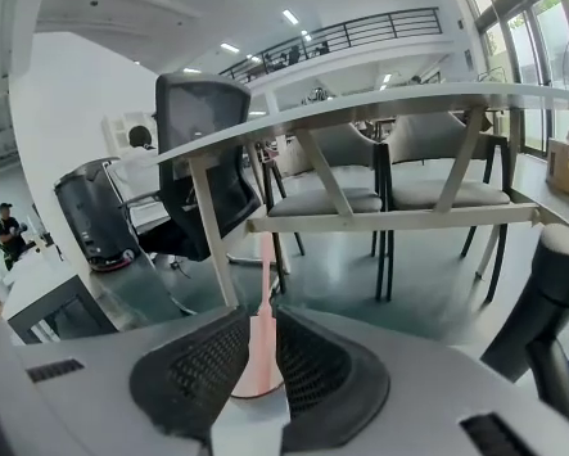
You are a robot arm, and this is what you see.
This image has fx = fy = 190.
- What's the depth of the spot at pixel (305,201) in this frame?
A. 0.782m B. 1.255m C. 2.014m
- A.
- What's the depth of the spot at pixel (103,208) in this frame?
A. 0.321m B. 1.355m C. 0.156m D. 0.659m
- B.
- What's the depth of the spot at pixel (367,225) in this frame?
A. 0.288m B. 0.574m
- B.
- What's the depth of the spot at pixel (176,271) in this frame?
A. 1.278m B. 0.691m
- A.
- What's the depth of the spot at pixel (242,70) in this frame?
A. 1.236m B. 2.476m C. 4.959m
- C.
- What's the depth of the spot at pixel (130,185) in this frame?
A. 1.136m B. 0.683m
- A.
